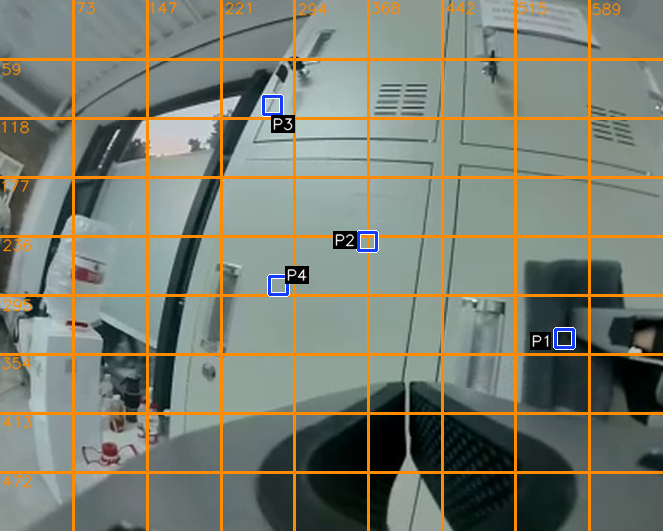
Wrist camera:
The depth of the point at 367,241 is 268 millimetres.
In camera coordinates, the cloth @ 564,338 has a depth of 161 millimetres.
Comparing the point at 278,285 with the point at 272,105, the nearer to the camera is the point at 278,285.
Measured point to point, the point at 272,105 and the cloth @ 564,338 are 481 millimetres apart.
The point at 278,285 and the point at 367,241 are 110 millimetres apart.
